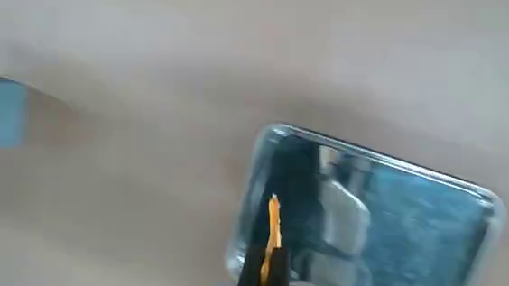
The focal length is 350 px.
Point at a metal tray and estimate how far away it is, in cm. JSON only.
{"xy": [382, 227], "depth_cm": 39.9}
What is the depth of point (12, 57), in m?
0.482
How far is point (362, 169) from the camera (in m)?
0.396
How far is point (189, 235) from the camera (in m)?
0.455
